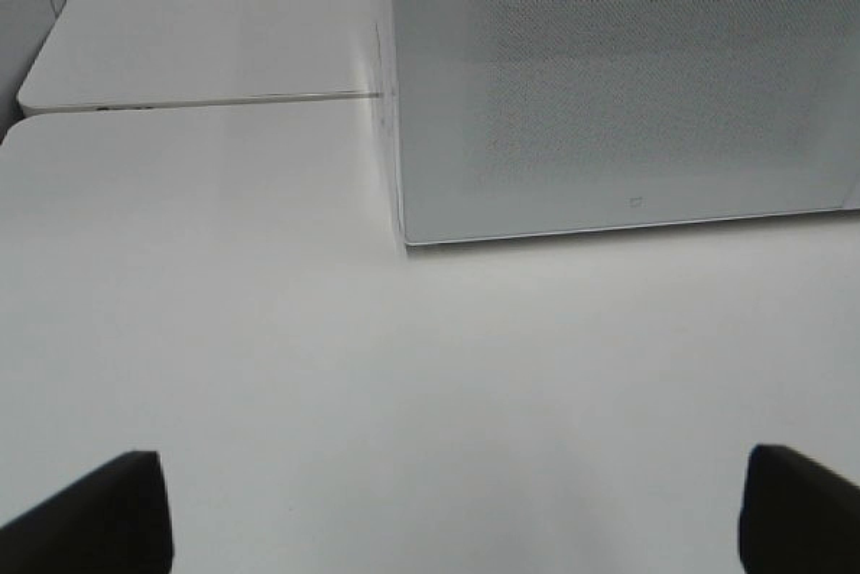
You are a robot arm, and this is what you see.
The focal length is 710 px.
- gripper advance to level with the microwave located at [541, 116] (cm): 35.9
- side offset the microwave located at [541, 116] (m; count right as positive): +0.056
